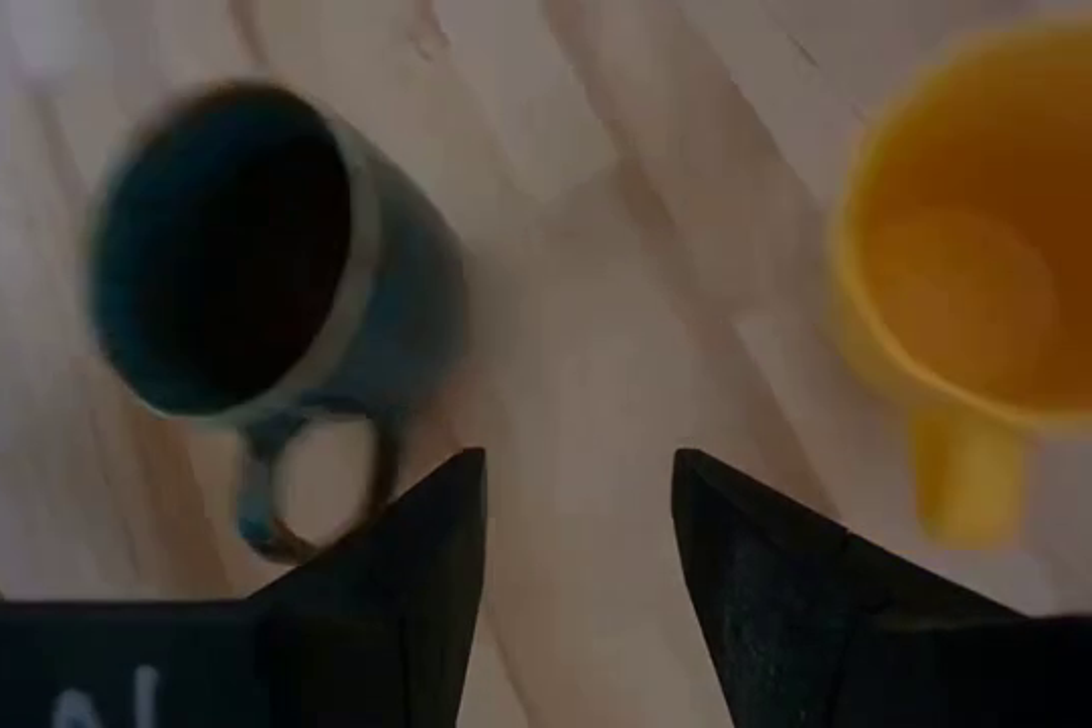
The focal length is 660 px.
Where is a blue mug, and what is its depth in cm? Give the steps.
Position in the image: (278, 284)
Edge pixels: (152, 128), (398, 449)
Apparent span = √((398 − 152)² + (449 − 128)²) = 404 px
Physical span ≈ 14.7 cm
Distance = focal length × physical span ÷ apparent span = 660 × 14.7 ÷ 404 = 24.0 cm
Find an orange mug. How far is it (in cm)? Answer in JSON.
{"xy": [1006, 231], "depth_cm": 21.1}
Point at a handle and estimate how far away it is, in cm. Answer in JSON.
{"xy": [969, 451], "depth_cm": 14.5}
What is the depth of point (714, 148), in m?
0.252
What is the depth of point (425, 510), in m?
0.081
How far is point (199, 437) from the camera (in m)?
0.309
